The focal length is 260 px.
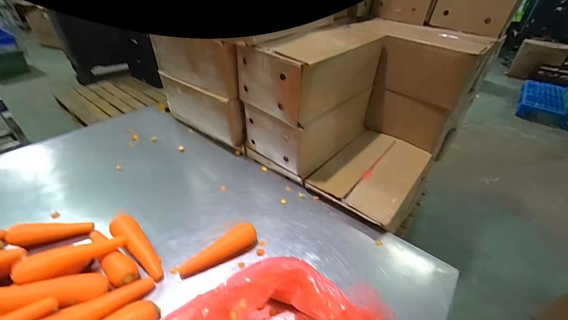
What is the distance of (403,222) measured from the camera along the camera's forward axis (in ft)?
4.860

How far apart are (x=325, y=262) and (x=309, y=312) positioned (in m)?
0.178

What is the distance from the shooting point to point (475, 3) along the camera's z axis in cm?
85.8

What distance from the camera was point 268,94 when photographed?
688 mm

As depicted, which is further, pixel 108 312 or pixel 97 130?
pixel 97 130

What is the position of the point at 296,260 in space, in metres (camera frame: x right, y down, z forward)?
(0.022, 0.186, 0.486)

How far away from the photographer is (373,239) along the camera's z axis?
66.7cm

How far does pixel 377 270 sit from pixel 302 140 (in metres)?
0.370

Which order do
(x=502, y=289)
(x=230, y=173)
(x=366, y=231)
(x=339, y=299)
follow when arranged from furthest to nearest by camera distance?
(x=502, y=289) > (x=230, y=173) > (x=366, y=231) > (x=339, y=299)

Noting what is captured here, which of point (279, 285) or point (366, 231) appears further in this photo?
point (366, 231)

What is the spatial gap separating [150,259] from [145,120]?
2.162 feet

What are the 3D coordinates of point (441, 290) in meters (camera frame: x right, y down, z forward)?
(0.343, 0.282, 0.569)

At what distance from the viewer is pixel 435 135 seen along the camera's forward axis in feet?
2.861

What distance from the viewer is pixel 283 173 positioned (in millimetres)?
814

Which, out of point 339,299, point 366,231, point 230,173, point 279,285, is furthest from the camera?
point 230,173

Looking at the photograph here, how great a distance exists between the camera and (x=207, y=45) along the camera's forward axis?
2.435ft

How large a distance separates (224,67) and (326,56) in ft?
0.982

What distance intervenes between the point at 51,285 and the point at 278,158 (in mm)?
567

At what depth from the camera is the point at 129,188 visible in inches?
32.16

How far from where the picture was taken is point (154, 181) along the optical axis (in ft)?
2.818

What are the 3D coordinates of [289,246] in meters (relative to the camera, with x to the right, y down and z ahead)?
(0.013, 0.210, 0.639)

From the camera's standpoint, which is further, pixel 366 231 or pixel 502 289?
pixel 502 289

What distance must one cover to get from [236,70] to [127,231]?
50.0 cm
